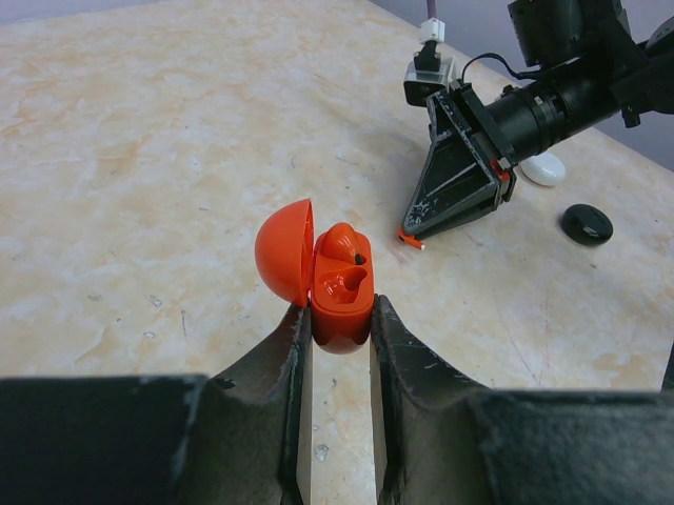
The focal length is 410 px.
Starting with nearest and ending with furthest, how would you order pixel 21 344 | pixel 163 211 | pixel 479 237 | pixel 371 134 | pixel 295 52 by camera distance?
pixel 21 344 < pixel 163 211 < pixel 479 237 < pixel 371 134 < pixel 295 52

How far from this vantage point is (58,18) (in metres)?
0.467

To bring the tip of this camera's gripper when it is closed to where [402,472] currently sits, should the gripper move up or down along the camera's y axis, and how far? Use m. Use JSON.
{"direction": "down", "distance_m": 0.023}

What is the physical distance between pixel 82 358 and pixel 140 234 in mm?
100

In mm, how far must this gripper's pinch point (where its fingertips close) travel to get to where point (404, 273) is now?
195

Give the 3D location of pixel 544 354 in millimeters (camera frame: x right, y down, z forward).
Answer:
(157, 78, 317)

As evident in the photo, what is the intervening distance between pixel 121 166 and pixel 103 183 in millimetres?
24

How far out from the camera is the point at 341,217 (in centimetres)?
36.3

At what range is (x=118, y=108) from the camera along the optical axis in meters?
0.390

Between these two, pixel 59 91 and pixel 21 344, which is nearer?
pixel 21 344

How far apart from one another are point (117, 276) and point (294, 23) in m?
0.471

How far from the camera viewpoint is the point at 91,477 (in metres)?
0.030

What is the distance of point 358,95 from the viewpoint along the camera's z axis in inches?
19.70

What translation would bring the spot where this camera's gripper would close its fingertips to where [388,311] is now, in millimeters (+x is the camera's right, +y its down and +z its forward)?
(14, 0, -15)

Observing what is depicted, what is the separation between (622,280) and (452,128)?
226 millimetres

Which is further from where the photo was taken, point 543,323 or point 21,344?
point 543,323

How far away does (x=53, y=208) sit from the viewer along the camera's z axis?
0.999ft

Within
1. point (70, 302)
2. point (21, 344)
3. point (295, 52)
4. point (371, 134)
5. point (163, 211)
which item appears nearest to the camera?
point (21, 344)

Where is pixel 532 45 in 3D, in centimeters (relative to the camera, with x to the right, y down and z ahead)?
(15.1, -16.5, 32.4)

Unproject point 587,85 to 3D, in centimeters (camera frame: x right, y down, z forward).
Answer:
(19.2, -13.1, 31.9)

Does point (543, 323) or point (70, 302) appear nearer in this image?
point (70, 302)

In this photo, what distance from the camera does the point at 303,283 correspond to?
4.86 inches

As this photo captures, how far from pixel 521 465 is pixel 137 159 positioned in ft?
1.265

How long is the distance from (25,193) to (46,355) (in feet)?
0.465

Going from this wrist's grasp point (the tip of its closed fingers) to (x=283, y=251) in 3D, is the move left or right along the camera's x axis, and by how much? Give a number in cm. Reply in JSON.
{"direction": "left", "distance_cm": 1.8}

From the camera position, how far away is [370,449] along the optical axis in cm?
24.6

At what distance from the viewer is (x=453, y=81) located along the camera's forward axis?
0.333 m
